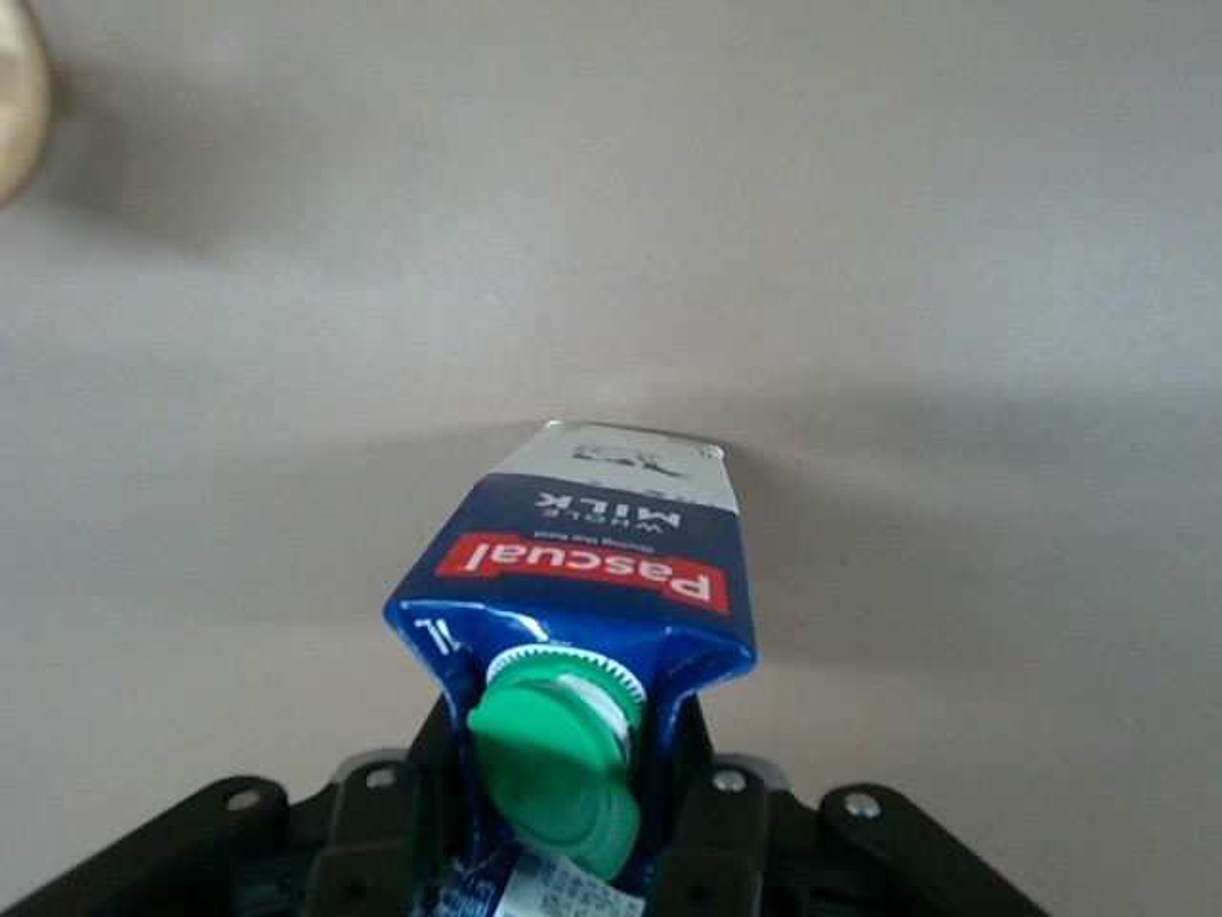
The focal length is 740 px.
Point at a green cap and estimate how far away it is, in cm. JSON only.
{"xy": [554, 725], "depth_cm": 11.7}
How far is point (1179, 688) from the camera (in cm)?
34.3
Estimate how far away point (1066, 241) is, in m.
0.316
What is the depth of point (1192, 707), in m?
0.344
